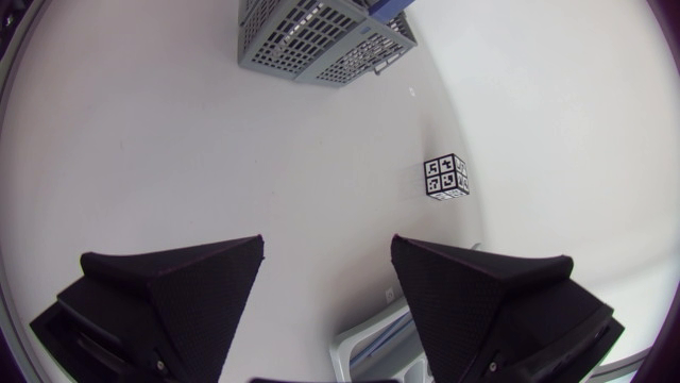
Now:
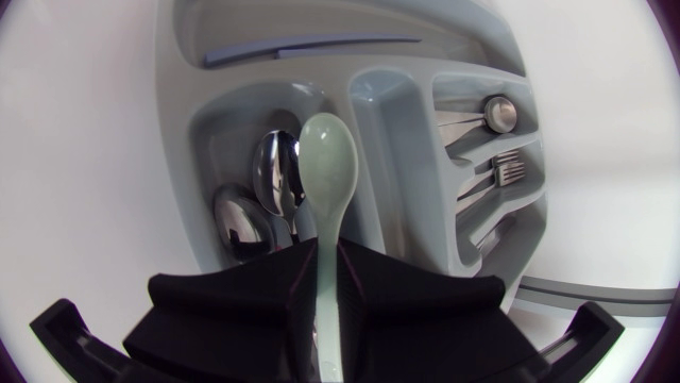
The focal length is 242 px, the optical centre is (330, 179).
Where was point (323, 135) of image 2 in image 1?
out of view
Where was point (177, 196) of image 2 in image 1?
out of view
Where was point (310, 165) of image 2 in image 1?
out of view
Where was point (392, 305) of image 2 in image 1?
on the gripper
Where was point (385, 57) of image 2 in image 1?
[416, 358]
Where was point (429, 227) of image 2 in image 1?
out of view
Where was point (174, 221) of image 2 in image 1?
out of view
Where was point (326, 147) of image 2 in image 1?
out of view
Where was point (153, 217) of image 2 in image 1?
out of view
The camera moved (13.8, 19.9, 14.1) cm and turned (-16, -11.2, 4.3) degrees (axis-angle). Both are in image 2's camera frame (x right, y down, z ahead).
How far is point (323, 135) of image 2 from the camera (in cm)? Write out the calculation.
In image 1: out of view, so can't triangulate
Depth ≈ 8.9 cm
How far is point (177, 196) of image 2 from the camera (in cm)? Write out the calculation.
In image 1: out of view, so can't triangulate
Depth ≈ 7.3 cm
